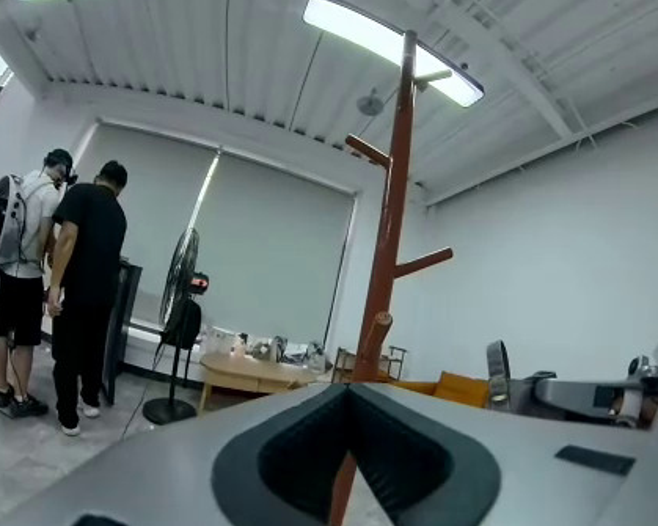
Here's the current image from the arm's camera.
Point column 415, row 112 and point column 200, row 160: which one is nearer to the camera? Tell me briefly. Point column 415, row 112, it seems.
Does point column 286, row 269 sit beyond the 7ft mark from the camera? True or false? True
Tell me the distance from the viewpoint to point column 481, row 242. Report lengths in feet. Tell me briefly. Its depth is about 7.3ft.
